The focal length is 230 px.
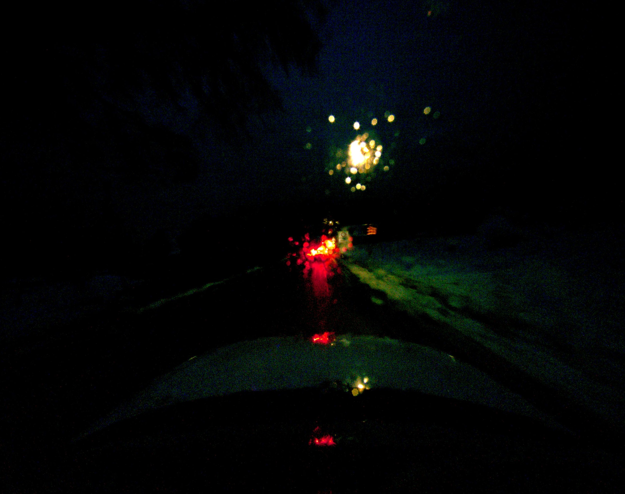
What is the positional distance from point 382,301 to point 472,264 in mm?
10804

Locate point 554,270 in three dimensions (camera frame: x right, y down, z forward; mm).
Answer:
(10255, 1072, 10071)

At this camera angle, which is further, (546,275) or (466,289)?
(546,275)

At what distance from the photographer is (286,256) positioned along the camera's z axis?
149ft

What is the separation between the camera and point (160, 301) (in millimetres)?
9106

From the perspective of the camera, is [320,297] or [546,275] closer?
[320,297]

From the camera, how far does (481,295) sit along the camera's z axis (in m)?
7.68

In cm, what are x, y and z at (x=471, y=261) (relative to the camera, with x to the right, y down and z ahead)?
(1042, 107, 1582)

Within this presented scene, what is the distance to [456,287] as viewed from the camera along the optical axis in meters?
9.23

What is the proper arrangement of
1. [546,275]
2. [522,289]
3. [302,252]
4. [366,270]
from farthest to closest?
[302,252] → [366,270] → [546,275] → [522,289]

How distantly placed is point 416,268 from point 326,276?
6826 mm

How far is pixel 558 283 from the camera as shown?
8.14 m

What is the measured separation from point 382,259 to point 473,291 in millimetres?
17422

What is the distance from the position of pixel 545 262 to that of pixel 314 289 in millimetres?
12471

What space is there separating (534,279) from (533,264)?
12.3 ft

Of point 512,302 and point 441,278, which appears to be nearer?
point 512,302

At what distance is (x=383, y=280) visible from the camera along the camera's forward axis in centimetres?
989

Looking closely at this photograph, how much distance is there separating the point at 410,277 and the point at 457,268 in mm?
3218

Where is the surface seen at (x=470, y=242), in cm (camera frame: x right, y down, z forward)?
(2051, -37, 3133)

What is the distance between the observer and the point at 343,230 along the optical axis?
28.9 m

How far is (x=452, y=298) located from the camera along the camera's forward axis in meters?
7.14

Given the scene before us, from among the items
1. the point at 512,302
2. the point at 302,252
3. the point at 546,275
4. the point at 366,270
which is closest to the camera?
the point at 512,302

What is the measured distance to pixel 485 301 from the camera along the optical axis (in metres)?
7.10
